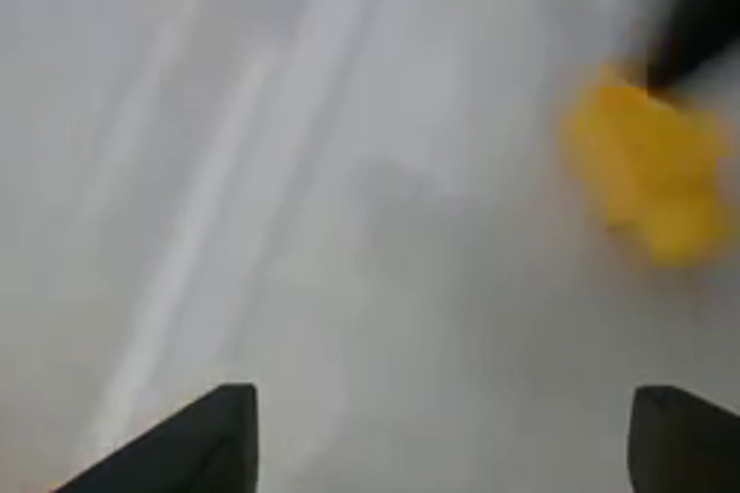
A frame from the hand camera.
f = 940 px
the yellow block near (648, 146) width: 6.1 centimeters
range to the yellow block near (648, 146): 28.6 centimeters
